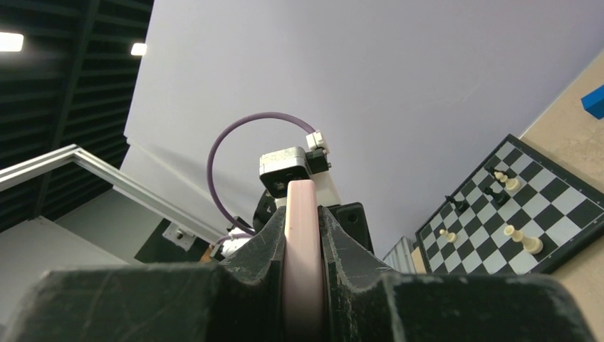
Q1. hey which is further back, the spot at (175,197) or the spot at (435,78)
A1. the spot at (175,197)

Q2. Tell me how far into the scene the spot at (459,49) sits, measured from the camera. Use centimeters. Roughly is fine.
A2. around 64 cm

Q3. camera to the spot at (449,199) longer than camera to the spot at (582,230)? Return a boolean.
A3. true

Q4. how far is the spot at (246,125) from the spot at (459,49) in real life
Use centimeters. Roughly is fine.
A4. around 56 cm

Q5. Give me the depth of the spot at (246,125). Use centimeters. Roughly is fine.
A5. around 87 cm

